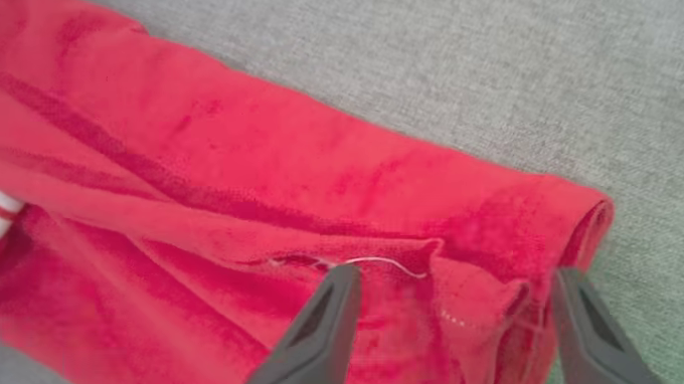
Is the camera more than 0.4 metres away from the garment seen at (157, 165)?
nope
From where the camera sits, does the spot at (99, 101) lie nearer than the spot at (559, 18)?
nope
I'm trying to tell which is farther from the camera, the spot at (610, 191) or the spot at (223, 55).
It's the spot at (223, 55).
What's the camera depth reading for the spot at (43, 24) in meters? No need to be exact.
Its depth is about 0.20 metres.
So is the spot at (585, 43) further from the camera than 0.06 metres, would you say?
yep
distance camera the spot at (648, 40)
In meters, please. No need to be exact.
I'd say 0.13 metres.
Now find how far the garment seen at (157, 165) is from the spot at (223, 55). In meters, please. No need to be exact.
0.05 metres or so.
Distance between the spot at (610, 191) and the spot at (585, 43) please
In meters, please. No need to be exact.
They're about 0.05 metres apart.
